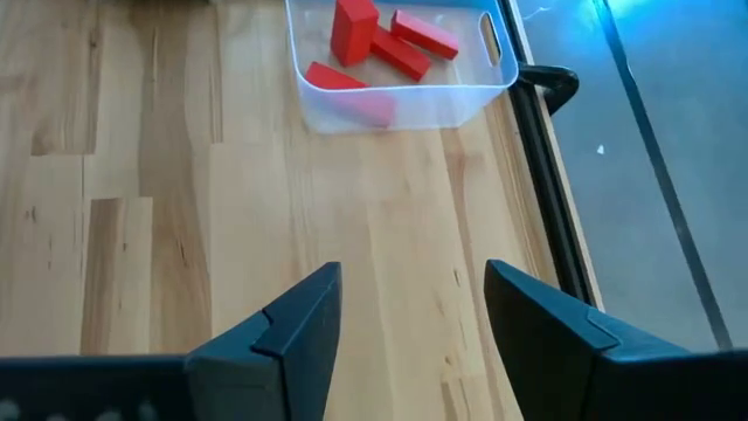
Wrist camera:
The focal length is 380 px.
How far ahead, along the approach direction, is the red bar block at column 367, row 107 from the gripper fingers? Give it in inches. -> About 9.4 in, forward only.
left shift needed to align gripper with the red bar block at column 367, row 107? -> Yes
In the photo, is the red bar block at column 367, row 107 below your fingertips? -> No.
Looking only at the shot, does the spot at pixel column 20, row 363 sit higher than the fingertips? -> No.
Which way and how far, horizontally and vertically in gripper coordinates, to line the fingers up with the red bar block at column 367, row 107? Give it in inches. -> It's 0.9 in to the left and 1.0 in up in the gripper's frame.
